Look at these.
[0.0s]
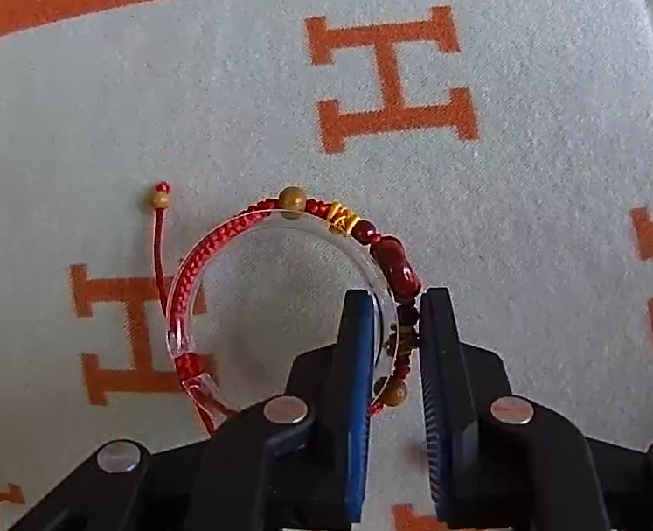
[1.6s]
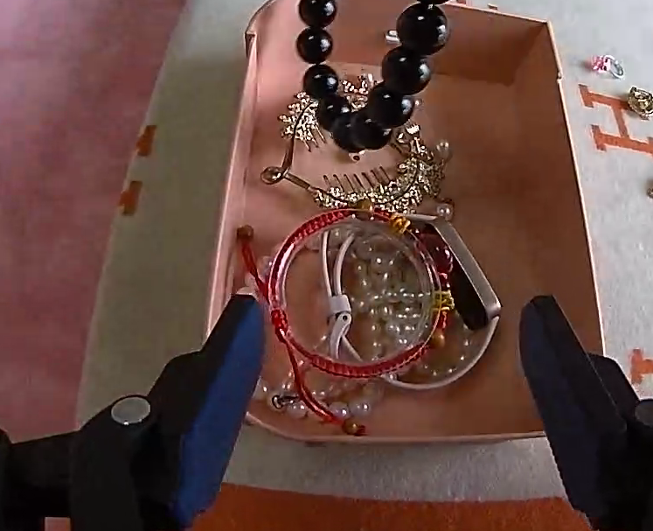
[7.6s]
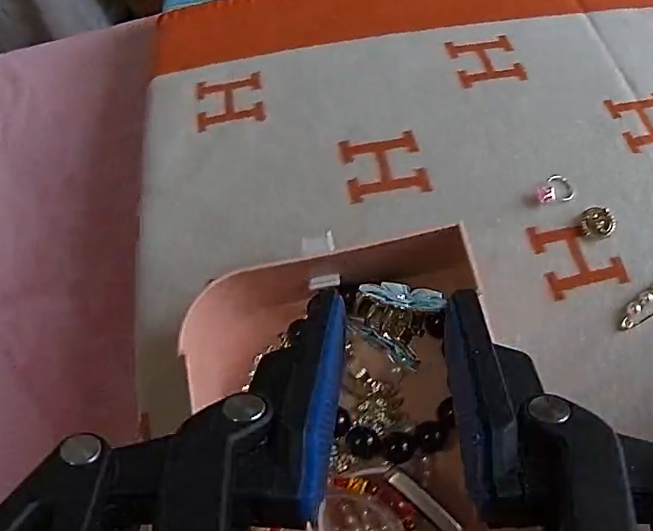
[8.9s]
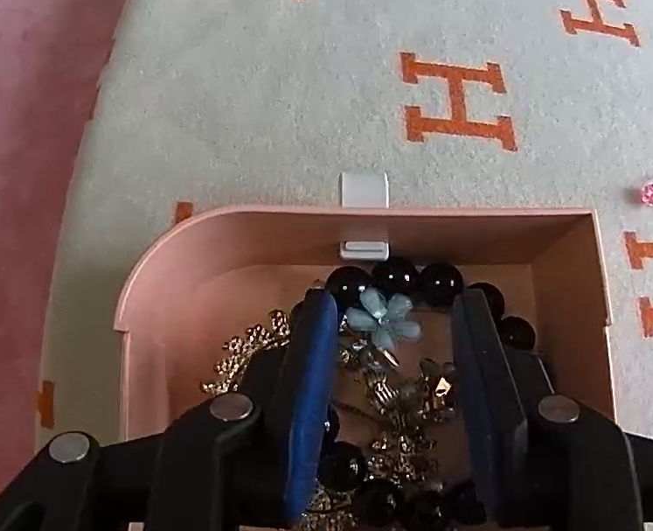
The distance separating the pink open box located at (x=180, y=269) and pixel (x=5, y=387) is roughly 23 centimetres.
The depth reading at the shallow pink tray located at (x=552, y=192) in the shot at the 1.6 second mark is 20 centimetres.
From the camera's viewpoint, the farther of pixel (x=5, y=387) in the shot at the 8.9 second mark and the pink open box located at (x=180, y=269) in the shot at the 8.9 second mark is pixel (x=5, y=387) in the shot at the 8.9 second mark.
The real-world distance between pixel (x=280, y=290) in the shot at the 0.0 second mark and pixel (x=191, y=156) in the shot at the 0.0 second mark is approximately 5 centimetres.
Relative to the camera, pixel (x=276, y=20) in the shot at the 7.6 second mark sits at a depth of 37 centimetres.
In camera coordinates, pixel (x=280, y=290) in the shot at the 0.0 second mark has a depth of 15 centimetres.
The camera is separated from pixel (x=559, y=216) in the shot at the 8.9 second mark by 14 centimetres.
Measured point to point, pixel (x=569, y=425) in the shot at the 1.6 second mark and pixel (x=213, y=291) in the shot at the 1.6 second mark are 11 centimetres apart.
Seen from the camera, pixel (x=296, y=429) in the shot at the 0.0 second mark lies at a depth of 8 centimetres.
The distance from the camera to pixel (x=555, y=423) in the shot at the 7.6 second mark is 8 centimetres.
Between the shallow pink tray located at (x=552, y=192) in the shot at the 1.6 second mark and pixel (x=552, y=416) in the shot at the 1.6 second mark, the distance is 14 centimetres.
